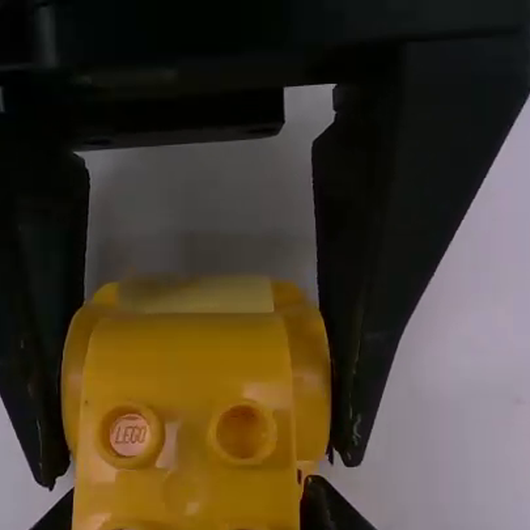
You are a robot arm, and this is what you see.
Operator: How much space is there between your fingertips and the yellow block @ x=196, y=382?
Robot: roughly 3.1 cm
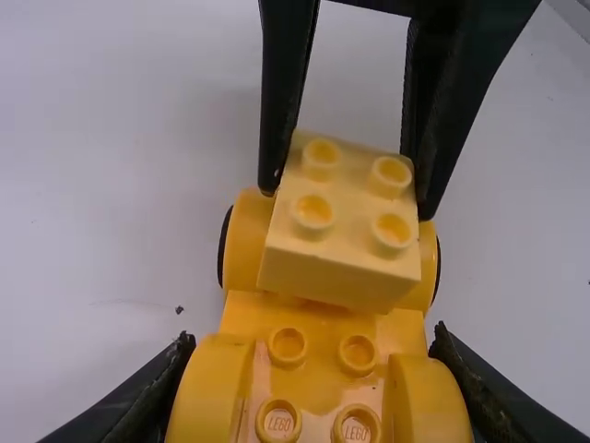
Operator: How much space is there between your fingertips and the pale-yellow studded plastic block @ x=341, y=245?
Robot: roughly 3.6 cm
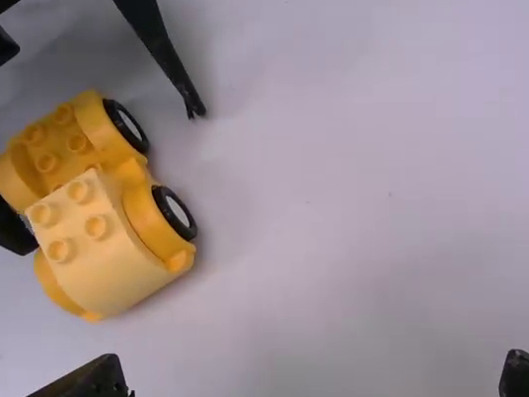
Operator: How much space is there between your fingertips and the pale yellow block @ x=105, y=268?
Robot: roughly 9.3 cm
